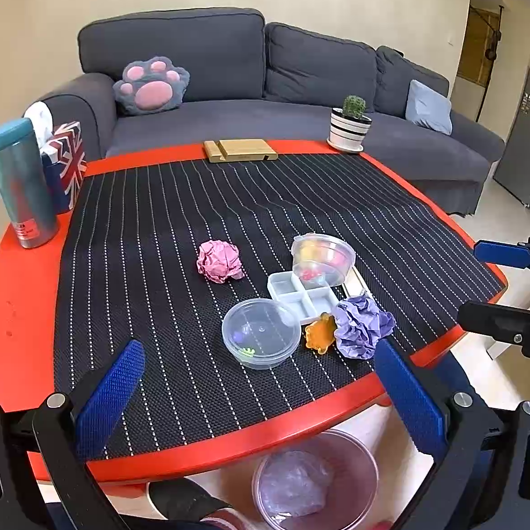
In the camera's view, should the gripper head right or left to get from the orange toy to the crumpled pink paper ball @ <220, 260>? left
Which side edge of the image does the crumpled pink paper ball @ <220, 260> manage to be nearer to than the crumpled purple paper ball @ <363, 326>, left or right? left
